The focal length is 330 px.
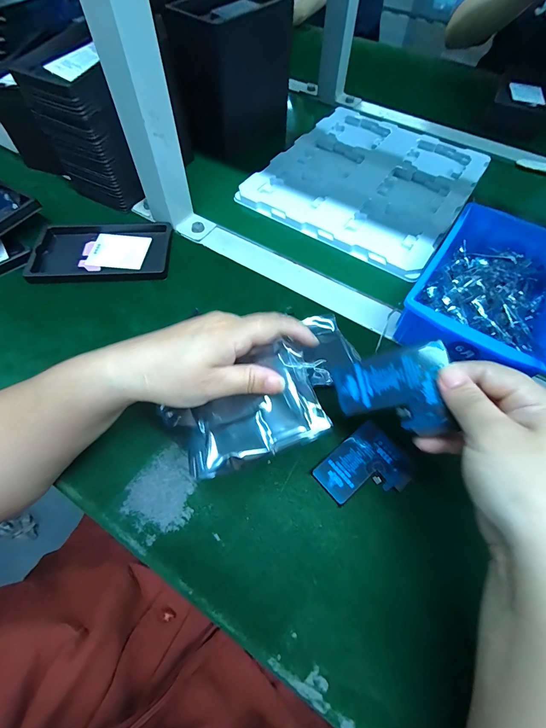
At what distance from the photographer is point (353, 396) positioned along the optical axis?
232 millimetres

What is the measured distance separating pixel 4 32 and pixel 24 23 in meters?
0.041

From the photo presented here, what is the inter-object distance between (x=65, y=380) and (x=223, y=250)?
0.886ft

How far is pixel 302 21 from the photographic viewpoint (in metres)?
0.849

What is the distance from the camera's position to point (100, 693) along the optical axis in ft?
0.637

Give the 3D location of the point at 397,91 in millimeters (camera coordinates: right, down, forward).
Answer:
(299, -656, 792)

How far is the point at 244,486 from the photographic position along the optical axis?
27.9 centimetres

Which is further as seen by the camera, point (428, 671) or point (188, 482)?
point (188, 482)

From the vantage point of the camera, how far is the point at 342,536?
0.852ft

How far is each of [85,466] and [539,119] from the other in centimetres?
87.3

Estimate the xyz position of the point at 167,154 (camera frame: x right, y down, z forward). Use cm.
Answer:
(-11.8, -23.5, 36.9)

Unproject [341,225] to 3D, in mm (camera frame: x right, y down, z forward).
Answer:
(92, -186, 443)

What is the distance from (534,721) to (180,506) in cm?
23.1

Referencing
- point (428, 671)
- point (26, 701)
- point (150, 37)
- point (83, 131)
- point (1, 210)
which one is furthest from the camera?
point (1, 210)

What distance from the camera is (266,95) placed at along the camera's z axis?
0.530 m

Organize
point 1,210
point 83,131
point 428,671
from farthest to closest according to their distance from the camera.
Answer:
point 1,210, point 83,131, point 428,671

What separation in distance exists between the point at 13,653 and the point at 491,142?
2.761 ft

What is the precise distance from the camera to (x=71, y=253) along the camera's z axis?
16.03 inches

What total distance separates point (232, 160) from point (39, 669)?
650 mm

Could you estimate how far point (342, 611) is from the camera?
234 mm

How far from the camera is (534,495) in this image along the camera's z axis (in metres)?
0.149

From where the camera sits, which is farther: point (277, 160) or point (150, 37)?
point (277, 160)

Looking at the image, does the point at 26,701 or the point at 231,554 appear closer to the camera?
the point at 26,701
